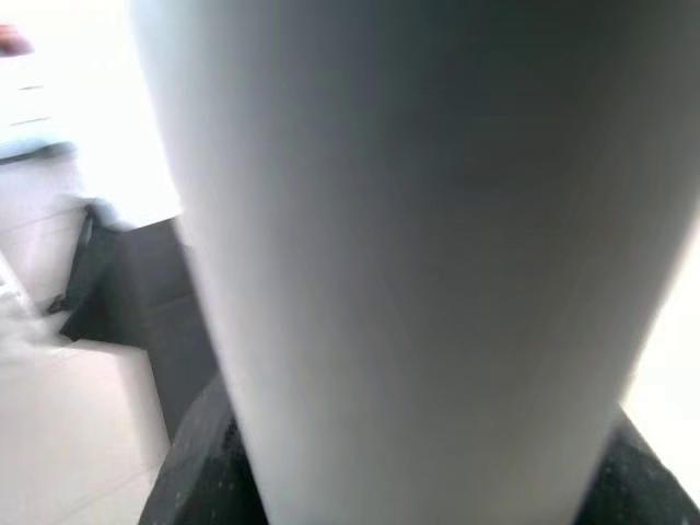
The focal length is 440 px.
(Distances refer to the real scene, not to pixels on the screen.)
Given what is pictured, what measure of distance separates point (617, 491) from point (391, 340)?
41 mm

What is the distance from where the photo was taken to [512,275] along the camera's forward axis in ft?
0.150

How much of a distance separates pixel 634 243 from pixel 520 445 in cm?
3.0

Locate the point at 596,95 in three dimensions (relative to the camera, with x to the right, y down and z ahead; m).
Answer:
(0.022, -0.014, 0.039)

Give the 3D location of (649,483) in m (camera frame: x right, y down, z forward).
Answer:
(0.039, 0.030, 0.058)

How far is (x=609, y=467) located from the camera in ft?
0.204

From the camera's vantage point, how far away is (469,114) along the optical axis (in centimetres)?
3.9

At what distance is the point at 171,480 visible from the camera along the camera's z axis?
57mm

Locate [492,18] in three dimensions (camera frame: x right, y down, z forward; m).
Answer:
(0.012, -0.019, 0.036)

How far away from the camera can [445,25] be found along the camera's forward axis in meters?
0.036

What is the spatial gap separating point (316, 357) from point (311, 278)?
0.035ft

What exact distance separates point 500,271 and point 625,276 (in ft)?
0.049

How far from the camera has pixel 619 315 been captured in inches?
2.02

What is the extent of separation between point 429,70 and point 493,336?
2.9 cm

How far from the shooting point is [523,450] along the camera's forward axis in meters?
0.059

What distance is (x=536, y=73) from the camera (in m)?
0.038

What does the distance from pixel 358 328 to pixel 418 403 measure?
13mm

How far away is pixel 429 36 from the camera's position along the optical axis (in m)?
0.037
